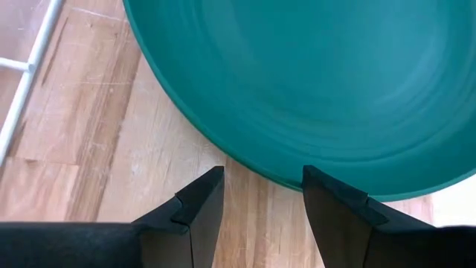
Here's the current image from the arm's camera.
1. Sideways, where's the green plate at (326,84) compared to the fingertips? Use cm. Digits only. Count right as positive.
+4.6
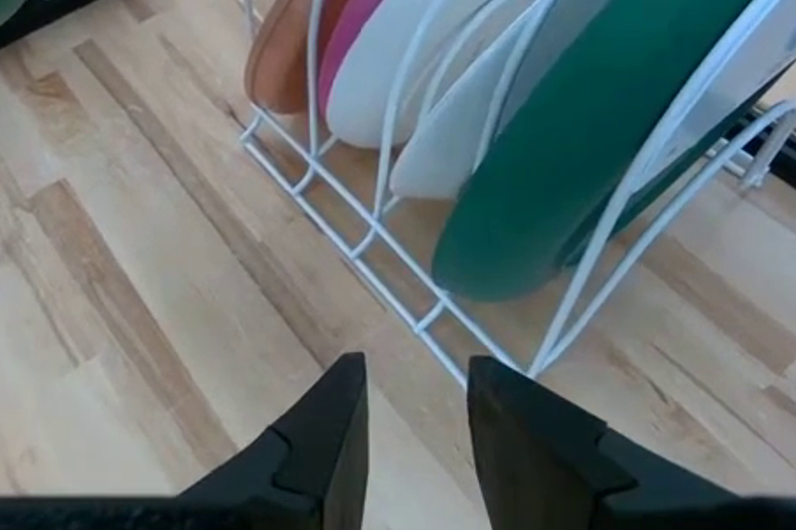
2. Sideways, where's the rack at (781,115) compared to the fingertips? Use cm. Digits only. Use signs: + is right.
+22.4
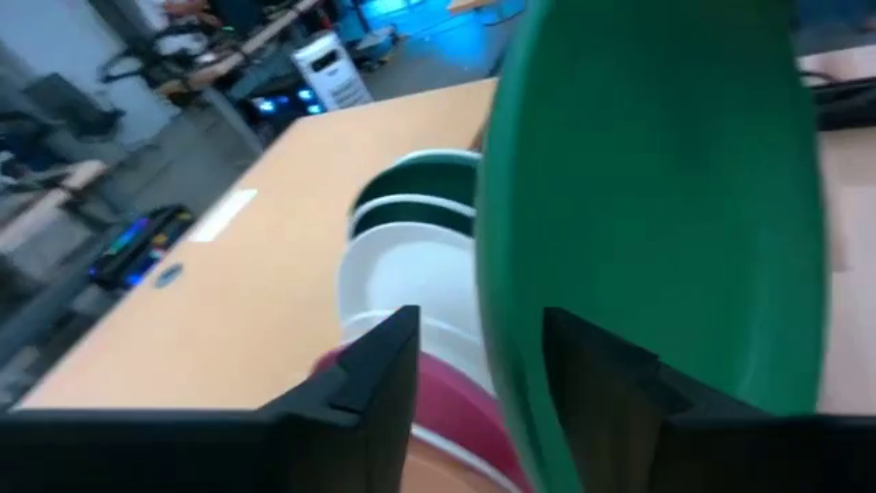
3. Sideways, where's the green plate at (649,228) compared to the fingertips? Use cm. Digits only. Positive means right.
+7.1
